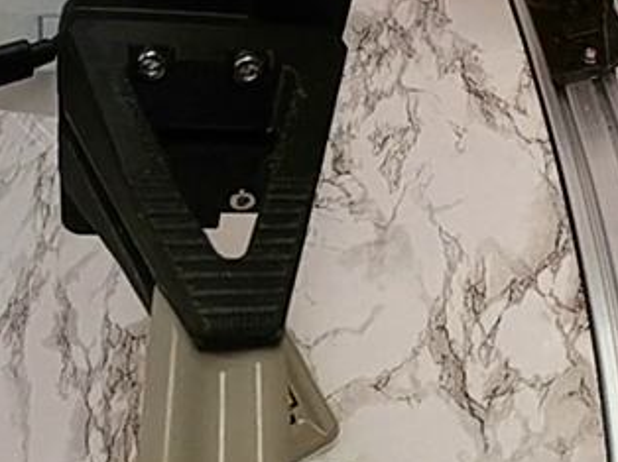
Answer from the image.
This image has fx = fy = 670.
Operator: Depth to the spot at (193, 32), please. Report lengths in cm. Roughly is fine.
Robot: That's 14 cm.
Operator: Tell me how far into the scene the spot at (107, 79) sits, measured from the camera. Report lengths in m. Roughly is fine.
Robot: Approximately 0.13 m.
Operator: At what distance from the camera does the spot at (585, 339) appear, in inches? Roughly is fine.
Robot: Estimated at 14 in.
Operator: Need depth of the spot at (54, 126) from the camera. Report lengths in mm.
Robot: That's 738 mm.
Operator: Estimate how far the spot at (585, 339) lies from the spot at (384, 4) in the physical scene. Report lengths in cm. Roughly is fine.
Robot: Looks like 38 cm.
